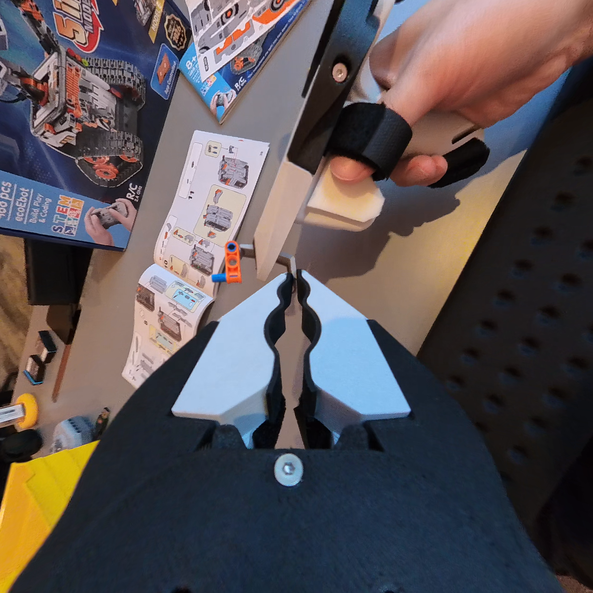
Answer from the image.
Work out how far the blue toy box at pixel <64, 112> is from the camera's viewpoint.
Estimated at 10.5 in.
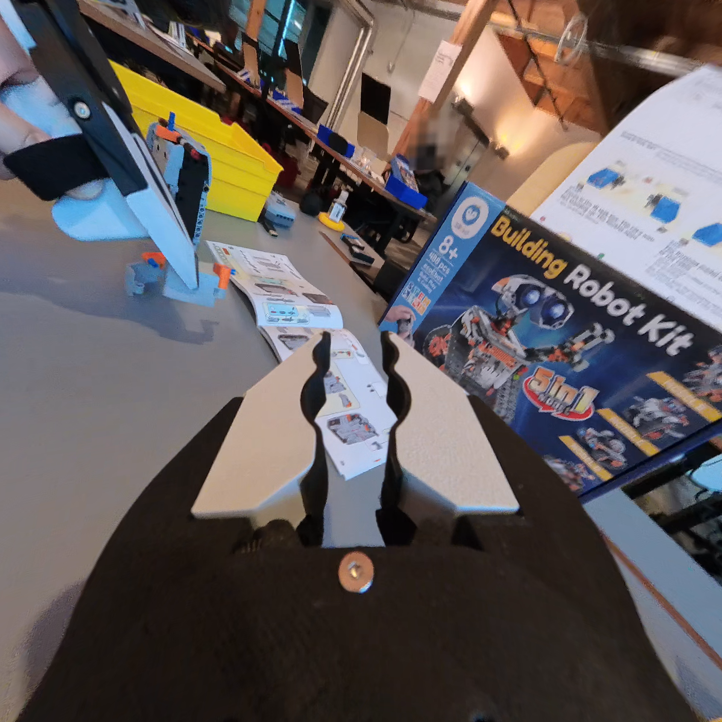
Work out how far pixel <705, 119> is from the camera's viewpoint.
Estimated at 14.0 in.
